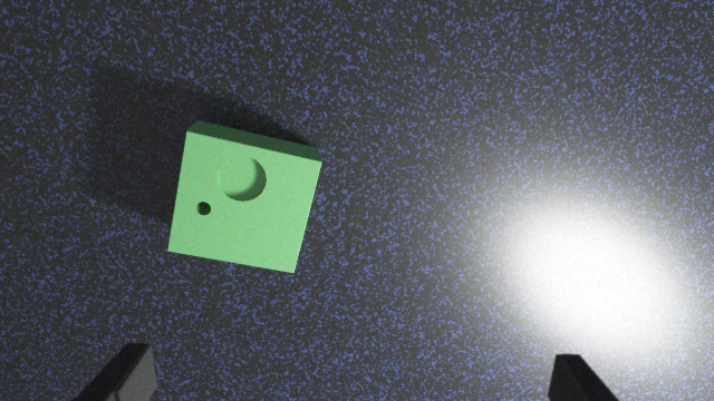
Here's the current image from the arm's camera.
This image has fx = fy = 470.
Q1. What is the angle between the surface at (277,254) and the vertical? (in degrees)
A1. 90

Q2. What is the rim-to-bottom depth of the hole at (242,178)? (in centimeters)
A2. 0.5

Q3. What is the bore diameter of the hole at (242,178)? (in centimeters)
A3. 3.2

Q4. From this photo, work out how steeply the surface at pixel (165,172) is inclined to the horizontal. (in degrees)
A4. 0

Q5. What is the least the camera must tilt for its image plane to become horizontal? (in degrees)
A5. 21

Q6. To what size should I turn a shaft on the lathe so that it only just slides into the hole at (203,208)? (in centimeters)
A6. 1.0

